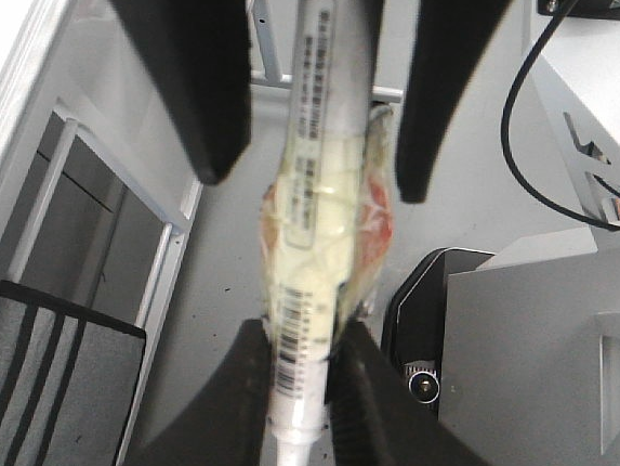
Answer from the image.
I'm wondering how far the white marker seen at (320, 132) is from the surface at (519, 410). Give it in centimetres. 63.1 centimeters
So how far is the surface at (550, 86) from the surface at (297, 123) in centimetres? 41.0 centimeters
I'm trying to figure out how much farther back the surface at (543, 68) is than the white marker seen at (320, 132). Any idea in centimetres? 33.7 centimeters
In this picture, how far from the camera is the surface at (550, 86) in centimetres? 43.4 centimeters
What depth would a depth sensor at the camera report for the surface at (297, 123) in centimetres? 8.9 centimeters
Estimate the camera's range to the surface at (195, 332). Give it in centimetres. 109.0 centimeters
